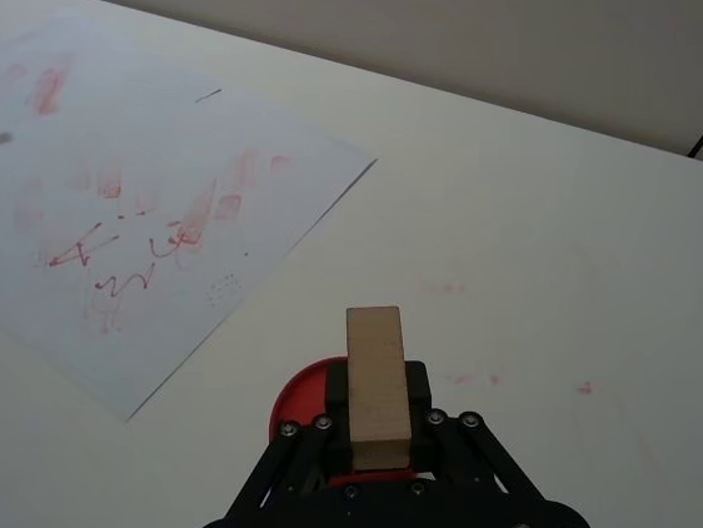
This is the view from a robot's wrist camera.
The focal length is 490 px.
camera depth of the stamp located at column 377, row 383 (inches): 6.0
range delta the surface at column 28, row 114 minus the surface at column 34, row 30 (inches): -2.2
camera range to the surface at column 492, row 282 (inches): 10.9
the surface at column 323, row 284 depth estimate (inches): 10.6
